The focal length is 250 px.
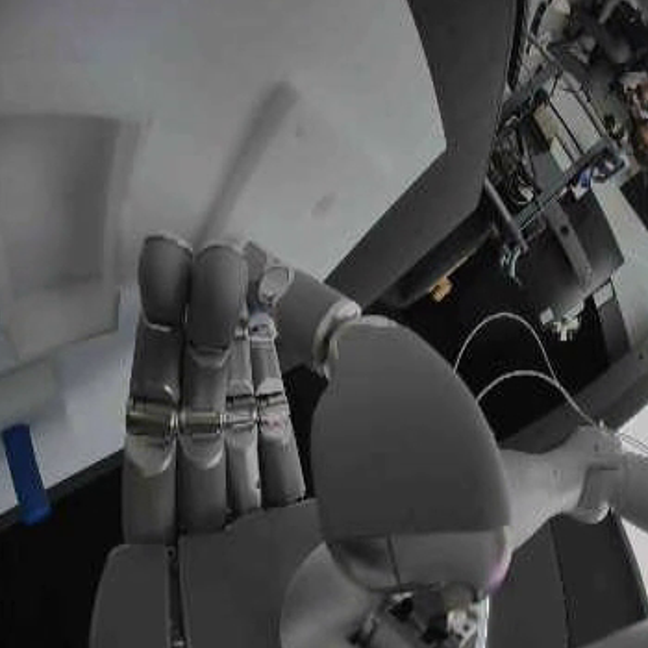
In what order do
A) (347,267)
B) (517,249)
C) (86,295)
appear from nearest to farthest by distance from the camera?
(86,295)
(347,267)
(517,249)

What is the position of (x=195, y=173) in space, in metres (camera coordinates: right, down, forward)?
(-0.044, -0.044, 0.074)

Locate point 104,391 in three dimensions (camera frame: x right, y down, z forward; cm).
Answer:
(-15.0, 3.3, 12.5)

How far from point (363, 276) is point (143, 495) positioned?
350 mm

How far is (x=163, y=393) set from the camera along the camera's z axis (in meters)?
0.066

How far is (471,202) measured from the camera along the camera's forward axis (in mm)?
431

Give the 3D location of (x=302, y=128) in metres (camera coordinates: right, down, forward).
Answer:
(-0.007, -0.060, 0.086)

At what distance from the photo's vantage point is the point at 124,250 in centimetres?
7.4

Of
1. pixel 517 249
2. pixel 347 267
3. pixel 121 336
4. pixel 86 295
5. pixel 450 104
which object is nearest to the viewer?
pixel 86 295

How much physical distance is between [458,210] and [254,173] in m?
0.440

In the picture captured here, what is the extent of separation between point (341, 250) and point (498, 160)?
1.198 m

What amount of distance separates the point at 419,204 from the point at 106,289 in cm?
28.4

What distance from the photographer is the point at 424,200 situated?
0.852 ft

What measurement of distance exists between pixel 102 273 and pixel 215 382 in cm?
5.9

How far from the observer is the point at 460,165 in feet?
0.772

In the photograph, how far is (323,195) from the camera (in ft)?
0.427

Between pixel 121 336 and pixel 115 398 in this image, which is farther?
pixel 115 398

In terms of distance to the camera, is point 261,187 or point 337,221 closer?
point 261,187

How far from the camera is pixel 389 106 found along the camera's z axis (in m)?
0.105

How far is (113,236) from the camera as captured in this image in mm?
66

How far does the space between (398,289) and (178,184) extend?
54.69 inches

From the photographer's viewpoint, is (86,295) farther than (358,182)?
No

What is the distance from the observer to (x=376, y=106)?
0.101 metres
